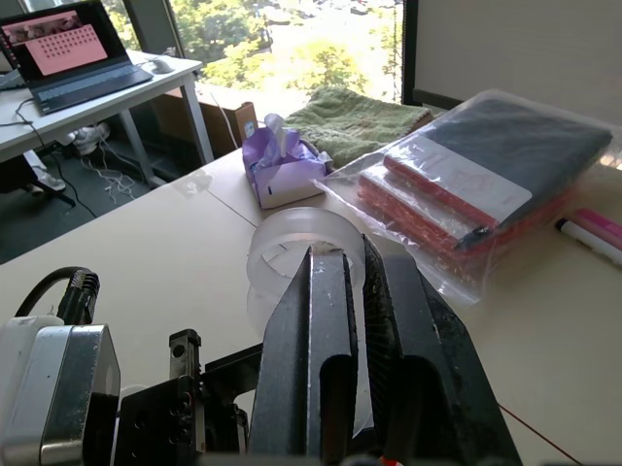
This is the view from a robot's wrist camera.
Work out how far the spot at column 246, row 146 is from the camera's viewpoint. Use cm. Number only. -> 54.1
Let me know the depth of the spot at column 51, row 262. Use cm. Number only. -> 48.7
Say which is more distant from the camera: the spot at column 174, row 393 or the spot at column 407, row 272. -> spot at column 174, row 393
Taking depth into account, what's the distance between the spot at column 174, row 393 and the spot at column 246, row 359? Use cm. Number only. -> 3.3
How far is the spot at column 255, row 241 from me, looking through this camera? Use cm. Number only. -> 11.2
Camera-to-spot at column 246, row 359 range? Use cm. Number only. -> 16.2
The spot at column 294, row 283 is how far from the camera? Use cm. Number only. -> 7.7
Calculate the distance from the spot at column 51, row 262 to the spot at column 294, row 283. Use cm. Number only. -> 52.4
